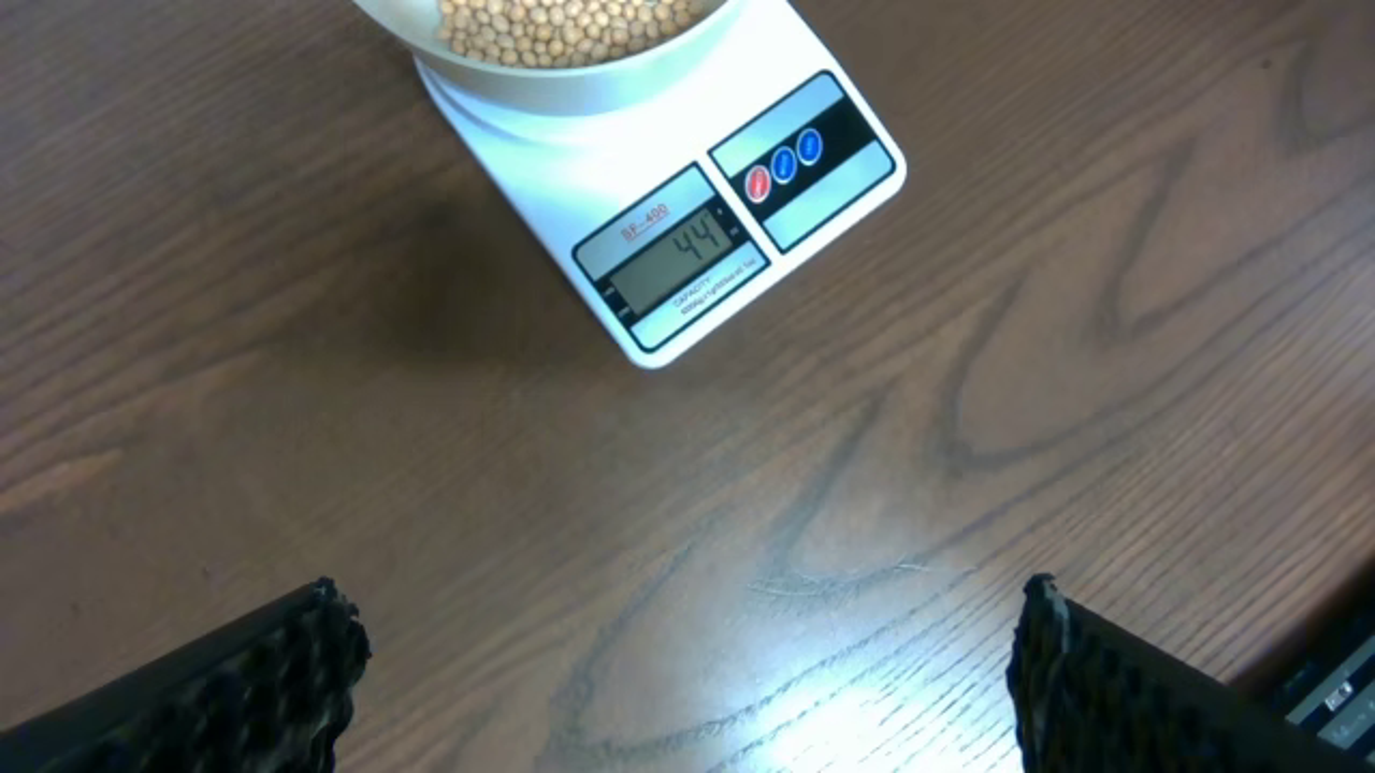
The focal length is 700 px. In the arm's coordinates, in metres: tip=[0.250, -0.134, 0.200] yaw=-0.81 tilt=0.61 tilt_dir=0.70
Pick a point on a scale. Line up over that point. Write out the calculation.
Scale: at (684, 194)
Where the gripper would land: (670, 539)
Gap right in the image: about 0.003 m
Gap up in the image: about 0.145 m
Image right, in the arm's axes = (cos(yaw), sin(yaw)) = (cos(-0.81), sin(-0.81)) = (0.689, -0.724)
Image up, in the arm's axes = (-sin(yaw), cos(yaw)) = (0.724, 0.689)
Move = gap right * image right + gap up * image up = 0.003 * (0.689, -0.724) + 0.145 * (0.724, 0.689) = (0.107, 0.098) m
Goal = tip + move = (0.250, -0.134) + (0.107, 0.098) = (0.357, -0.036) m
Length of the move = sqrt(0.107^2 + 0.098^2) = 0.145 m
Lined up to begin with (within 0.02 m)? 0.145 >= 0.02, so no
